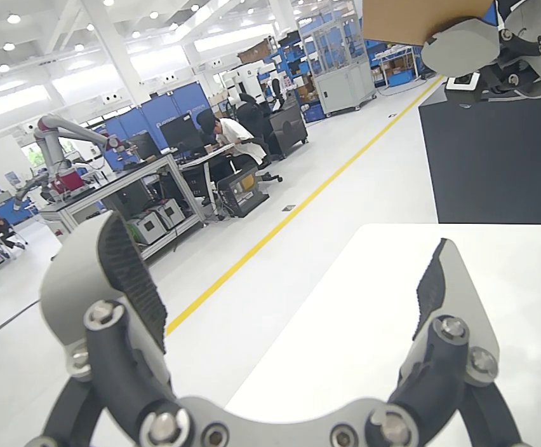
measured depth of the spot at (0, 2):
472.3cm.
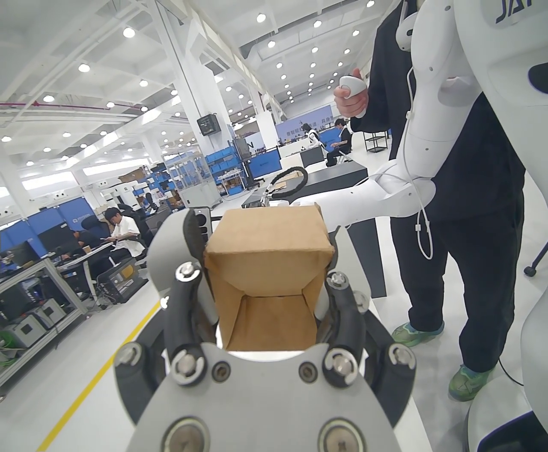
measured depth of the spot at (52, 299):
221.1cm.
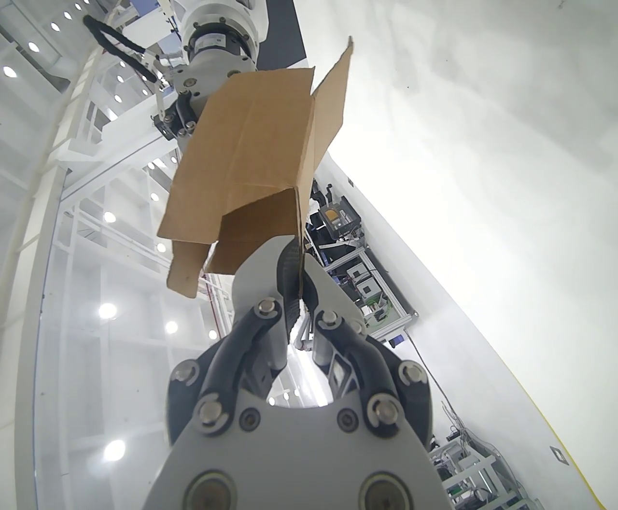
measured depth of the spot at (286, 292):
10.3cm.
